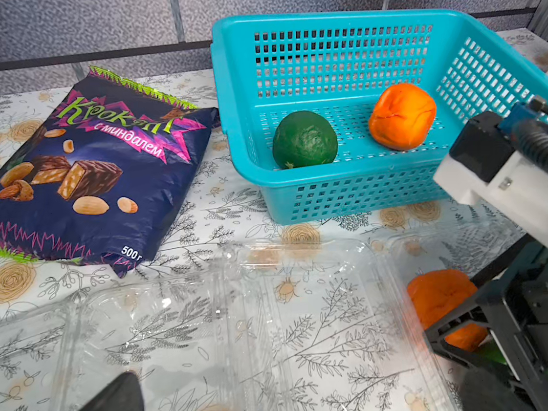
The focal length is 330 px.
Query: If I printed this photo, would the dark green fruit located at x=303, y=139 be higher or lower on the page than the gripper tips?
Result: higher
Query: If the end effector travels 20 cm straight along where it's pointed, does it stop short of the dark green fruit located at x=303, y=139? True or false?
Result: true
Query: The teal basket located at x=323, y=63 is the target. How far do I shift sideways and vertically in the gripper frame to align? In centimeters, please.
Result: 3.5 to the right, 3.9 up
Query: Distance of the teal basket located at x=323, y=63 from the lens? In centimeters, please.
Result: 43.6
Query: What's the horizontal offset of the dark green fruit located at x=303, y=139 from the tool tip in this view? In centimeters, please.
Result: 0.7 to the right
